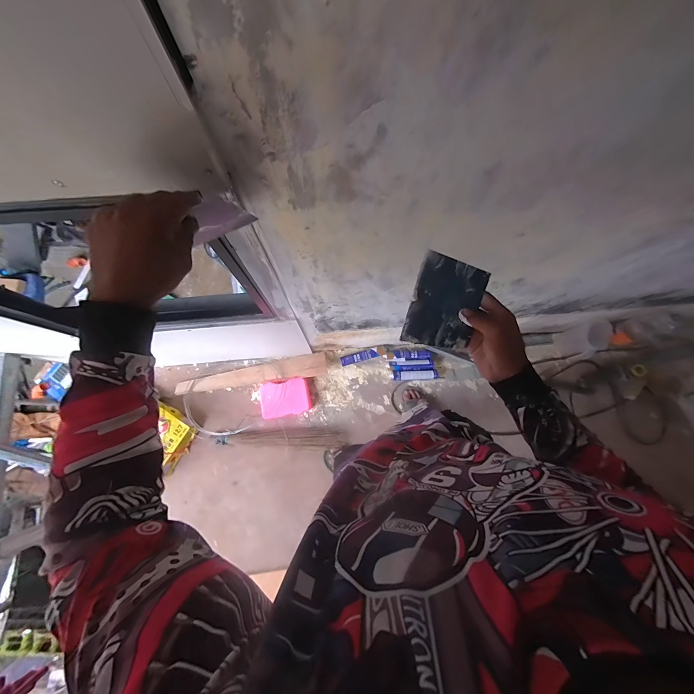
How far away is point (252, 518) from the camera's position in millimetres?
1321

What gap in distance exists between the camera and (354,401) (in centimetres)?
143.6

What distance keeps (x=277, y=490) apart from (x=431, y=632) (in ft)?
4.345

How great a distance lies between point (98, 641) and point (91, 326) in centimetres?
24.2

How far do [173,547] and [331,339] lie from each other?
1.052 metres

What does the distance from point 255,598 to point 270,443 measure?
1181mm

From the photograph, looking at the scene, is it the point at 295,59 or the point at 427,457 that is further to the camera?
the point at 427,457

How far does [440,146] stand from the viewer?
36.1 cm

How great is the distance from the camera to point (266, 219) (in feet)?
1.526

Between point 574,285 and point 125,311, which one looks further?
point 574,285

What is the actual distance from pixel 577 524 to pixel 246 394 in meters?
1.371

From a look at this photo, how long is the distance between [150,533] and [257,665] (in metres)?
0.146

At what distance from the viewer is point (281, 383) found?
4.479ft

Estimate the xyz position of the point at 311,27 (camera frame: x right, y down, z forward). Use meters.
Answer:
(-0.028, -0.253, 0.239)

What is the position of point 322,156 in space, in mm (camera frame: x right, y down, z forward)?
(-30, -228, 362)

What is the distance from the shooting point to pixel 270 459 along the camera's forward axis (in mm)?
1362

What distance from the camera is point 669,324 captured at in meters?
1.337

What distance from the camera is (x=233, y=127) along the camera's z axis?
314 mm

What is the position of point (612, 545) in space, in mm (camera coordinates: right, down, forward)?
(173, 130, 197)

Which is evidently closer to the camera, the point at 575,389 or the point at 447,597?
the point at 447,597

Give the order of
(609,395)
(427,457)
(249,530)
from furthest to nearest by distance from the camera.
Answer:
(609,395), (249,530), (427,457)

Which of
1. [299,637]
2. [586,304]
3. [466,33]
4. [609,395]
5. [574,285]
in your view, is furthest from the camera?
[609,395]

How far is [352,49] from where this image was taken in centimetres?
25.7
